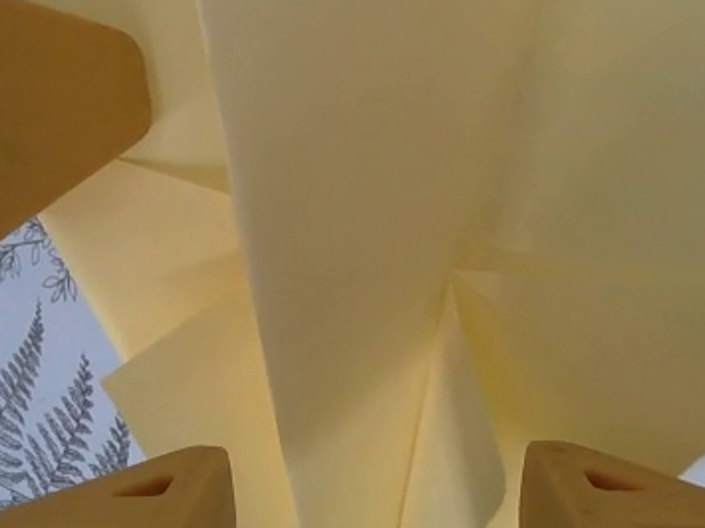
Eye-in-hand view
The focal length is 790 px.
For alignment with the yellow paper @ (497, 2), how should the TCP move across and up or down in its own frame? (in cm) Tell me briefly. Go 1.6 cm right and 4.9 cm up.
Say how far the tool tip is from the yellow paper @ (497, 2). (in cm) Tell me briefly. The yellow paper @ (497, 2) lies roughly 6.5 cm from the fingertips.
